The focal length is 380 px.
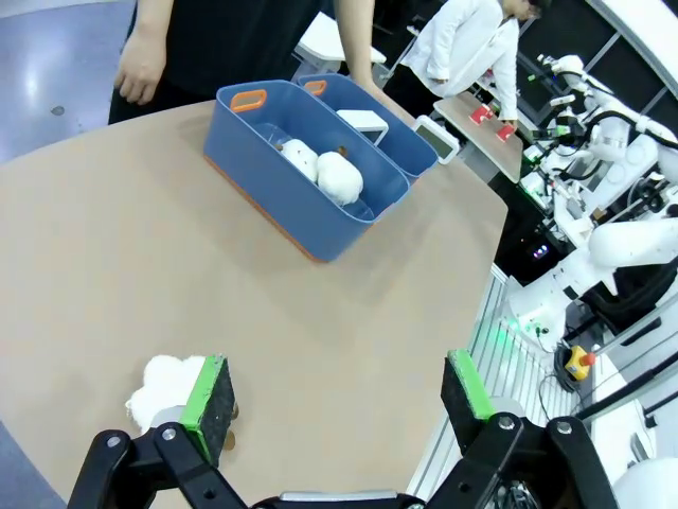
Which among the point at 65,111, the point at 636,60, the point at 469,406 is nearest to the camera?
the point at 469,406

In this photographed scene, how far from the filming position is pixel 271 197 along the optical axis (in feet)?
1.581

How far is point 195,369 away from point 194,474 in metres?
0.239

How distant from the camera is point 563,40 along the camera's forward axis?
3276 mm

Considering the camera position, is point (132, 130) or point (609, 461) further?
point (609, 461)

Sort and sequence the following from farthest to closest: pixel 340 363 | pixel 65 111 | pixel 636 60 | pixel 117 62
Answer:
pixel 636 60, pixel 117 62, pixel 65 111, pixel 340 363

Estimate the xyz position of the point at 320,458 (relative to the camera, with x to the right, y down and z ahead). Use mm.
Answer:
(-18, 193, 341)

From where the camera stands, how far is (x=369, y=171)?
1.993 ft

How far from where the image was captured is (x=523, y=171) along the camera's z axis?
2.062 m

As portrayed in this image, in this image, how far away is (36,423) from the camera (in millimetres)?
219

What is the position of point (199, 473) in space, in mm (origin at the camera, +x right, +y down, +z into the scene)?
(-33, 50, 77)

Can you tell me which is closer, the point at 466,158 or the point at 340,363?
the point at 340,363

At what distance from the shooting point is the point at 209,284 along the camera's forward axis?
0.397 m

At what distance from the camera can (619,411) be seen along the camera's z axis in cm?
93.5

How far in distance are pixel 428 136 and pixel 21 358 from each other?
3.172 feet

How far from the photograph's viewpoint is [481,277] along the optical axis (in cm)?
73.2

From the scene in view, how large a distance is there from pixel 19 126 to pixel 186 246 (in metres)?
1.605

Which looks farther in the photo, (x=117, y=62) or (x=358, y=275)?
(x=117, y=62)

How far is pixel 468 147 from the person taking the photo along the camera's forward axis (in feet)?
6.478

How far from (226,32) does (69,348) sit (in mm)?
581

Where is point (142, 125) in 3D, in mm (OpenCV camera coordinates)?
(-283, -194, 481)

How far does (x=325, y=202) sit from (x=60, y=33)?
8.484 feet

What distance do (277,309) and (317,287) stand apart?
2.81 inches
